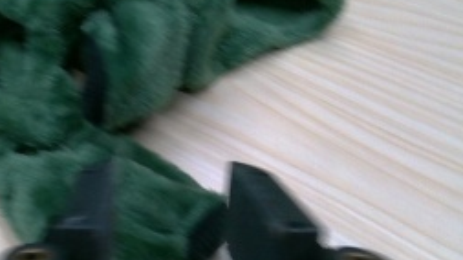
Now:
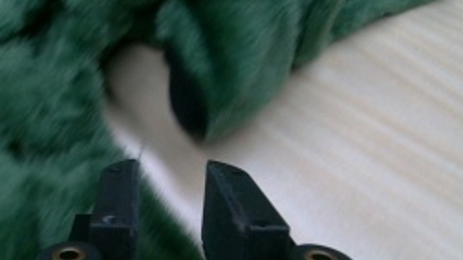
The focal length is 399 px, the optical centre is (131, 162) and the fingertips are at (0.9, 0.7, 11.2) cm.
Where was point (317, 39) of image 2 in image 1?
[203, 56]
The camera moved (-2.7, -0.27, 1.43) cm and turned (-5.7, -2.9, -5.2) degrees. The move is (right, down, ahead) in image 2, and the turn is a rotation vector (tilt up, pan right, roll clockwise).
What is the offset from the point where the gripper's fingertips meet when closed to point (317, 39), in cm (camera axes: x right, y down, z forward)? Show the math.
Match in image 1: (203, 56)
Lens distortion: small
Corrected for the turn = (203, 56) rotated by (5.7, 2.9, 5.2) degrees = (238, 19)
Disparity in x = 238 − 317 = -79 px
Pixels from centre = 238 − 131 = 107 px
Depth = (focal length × move right − pixels from centre × move ahead) / disparity = (399 × (-2.7) − 107 × 1.43) / (-79) = (-1077.3 − 153.01) / (-79) = -1230.31 / (-79) = 15.6 cm
Right of the camera = (x − centre x) × depth / focal length = (317 − 131) × 15.6 / 399 = 7.3 cm
Down from the camera = (y − centre y) × depth / focal length = (39 − 162) × 15.6 / 399 = -4.8 cm
Offset = (right, down, depth) − fingertips = (7.3, -4.8, 15.6) − (0.9, 0.7, 11.2) = (6.4, -5.5, 4.4) cm
Between the fingers? no
